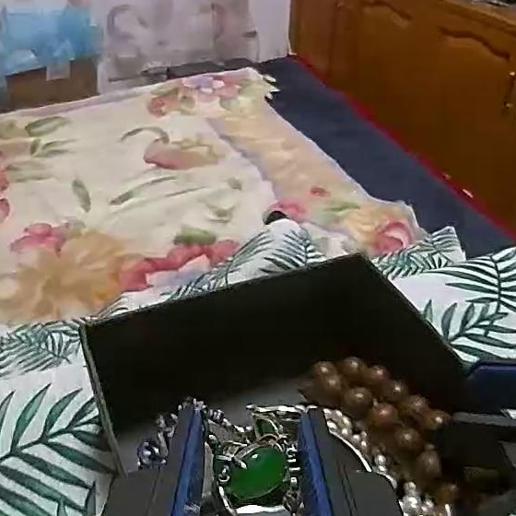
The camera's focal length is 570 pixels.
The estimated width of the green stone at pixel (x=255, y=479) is 2.1 cm.
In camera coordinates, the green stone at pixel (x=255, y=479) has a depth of 19.7 cm.
